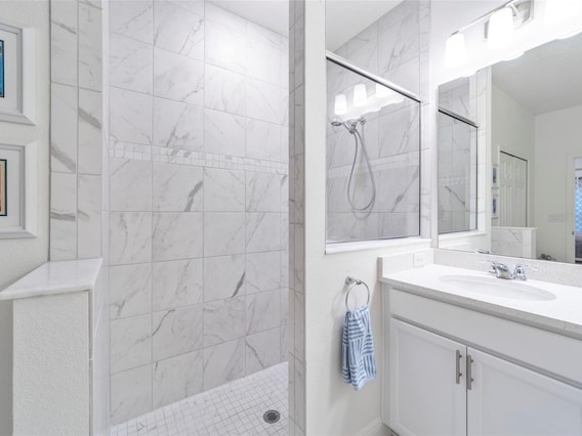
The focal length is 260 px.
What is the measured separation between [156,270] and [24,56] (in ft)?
4.00

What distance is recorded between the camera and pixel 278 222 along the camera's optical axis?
2244 mm

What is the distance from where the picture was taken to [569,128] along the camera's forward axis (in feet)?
4.33

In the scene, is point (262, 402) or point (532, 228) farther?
point (262, 402)

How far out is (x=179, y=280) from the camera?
5.80 feet

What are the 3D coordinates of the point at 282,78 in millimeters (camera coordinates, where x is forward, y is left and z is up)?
(2257, 79, 1219)

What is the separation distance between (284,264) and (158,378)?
120 cm

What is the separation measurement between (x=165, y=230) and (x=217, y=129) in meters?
0.83

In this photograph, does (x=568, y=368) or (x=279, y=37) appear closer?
(x=568, y=368)

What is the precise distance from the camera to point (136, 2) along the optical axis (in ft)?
5.29

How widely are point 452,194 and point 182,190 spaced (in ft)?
6.08

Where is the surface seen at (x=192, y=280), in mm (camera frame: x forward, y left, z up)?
(1818, 702, -447)

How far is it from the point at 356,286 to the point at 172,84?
1.75 metres

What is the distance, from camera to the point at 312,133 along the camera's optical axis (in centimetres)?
121

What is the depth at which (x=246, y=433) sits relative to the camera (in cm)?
153

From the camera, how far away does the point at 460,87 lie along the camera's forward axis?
172 centimetres

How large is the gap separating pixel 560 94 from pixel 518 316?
3.83ft

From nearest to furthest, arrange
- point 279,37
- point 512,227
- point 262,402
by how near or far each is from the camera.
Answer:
point 512,227 → point 262,402 → point 279,37

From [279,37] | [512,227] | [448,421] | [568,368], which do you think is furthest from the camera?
[279,37]

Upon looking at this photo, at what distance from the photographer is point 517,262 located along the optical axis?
4.76 ft

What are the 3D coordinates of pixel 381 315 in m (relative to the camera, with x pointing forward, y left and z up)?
(1.51, -0.52, -0.57)

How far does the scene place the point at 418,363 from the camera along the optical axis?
1333 mm

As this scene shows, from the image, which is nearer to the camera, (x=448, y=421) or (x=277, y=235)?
(x=448, y=421)
